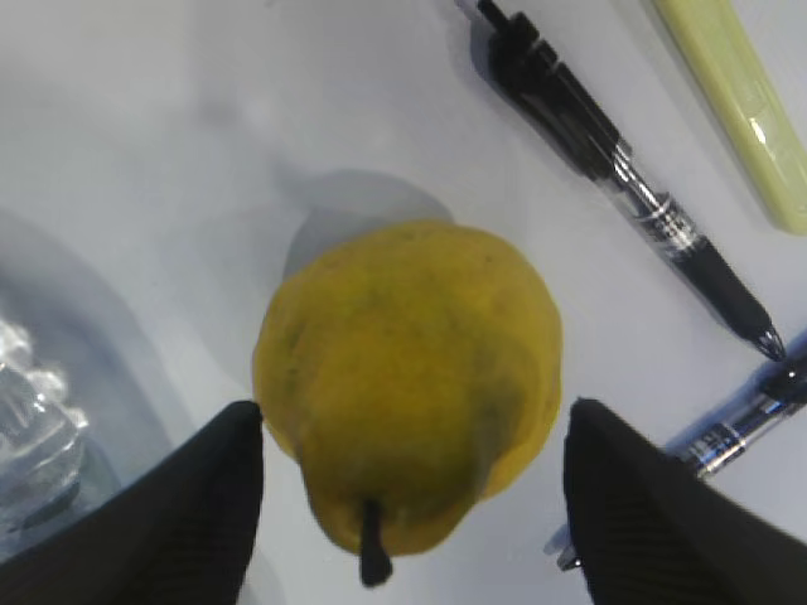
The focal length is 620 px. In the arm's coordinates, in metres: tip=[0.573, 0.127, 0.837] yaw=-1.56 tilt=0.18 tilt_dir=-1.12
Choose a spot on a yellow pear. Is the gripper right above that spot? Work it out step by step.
Yellow pear: at (407, 359)
Spot straight below the gripper: (415, 445)
Gap right in the picture ≈ -0.002 m
Gap up in the picture ≈ 0.021 m
Picture right, in the arm's axes = (cos(yaw), sin(yaw)) = (cos(-1.56), sin(-1.56)) = (0.011, -1.000)
Picture up, in the arm's axes = (-sin(yaw), cos(yaw)) = (1.000, 0.011)
Move = gap right × picture right + gap up × picture up = -0.002 × (0.011, -1.000) + 0.021 × (1.000, 0.011) = (0.021, 0.002) m
Goal = tip + move = (0.573, 0.127) + (0.021, 0.002) = (0.594, 0.129) m
Distance to move = √(0.021² + 0.002²) = 0.021 m
Lined up (within 0.02 m)? 0.021 ≥ 0.02, so no
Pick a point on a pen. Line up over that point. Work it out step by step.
Pen: at (779, 396)
Spot straight below the gripper: (415, 445)
Gap right in the picture ≈ 0.131 m
Gap up in the picture ≈ -0.027 m (as if seen from straight overhead; perspective puts the point's pixel above the landing spot)
Picture right, in the arm's axes = (cos(yaw), sin(yaw)) = (cos(-1.56), sin(-1.56)) = (0.011, -1.000)
Picture up, in the arm's axes = (-sin(yaw), cos(yaw)) = (1.000, 0.011)
Move = gap right × picture right + gap up × picture up = 0.131 × (0.011, -1.000) + (-0.027) × (1.000, 0.011) = (-0.026, -0.131) m
Goal = tip + move = (0.573, 0.127) + (-0.026, -0.131) = (0.547, -0.004) m
Distance to move = √((-0.026)² + (-0.131)²) = 0.134 m
Lined up already (within 0.02 m)? 0.134 ≥ 0.02, so no
